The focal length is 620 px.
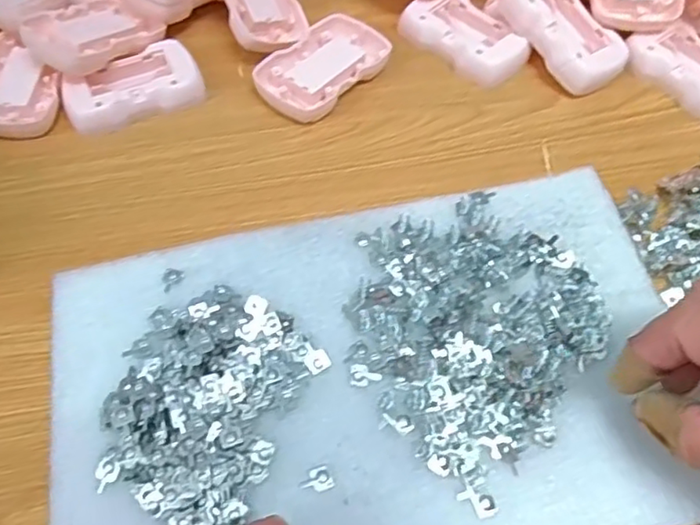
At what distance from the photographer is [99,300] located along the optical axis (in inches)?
11.96

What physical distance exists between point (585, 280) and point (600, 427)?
0.073 m

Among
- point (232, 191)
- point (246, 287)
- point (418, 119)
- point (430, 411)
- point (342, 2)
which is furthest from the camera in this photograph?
point (342, 2)

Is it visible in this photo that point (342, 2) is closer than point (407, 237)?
No

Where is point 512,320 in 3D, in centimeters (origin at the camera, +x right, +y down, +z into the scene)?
(7.9, 2.8, 30.8)

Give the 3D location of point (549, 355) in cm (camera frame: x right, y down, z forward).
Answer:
(9.3, 4.3, 29.7)

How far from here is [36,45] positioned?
37.0 cm

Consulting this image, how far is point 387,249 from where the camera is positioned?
331mm

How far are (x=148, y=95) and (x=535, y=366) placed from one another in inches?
10.81

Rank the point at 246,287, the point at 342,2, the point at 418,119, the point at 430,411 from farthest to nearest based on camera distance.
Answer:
the point at 342,2 → the point at 418,119 → the point at 246,287 → the point at 430,411

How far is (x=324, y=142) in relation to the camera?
384 millimetres

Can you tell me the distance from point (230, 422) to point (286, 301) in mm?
68

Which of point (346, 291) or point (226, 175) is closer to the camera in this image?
point (346, 291)

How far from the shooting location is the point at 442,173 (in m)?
0.376

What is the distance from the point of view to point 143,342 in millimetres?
294

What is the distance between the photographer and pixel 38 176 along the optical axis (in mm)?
357

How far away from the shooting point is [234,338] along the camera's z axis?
0.292 meters

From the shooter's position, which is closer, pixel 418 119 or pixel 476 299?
pixel 476 299

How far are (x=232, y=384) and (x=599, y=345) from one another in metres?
0.176

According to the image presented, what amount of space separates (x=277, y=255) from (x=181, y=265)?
0.051 metres

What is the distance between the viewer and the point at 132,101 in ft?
1.235

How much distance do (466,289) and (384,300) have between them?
0.138ft

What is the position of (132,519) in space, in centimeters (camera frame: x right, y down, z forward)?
(-9.1, 10.7, 25.2)
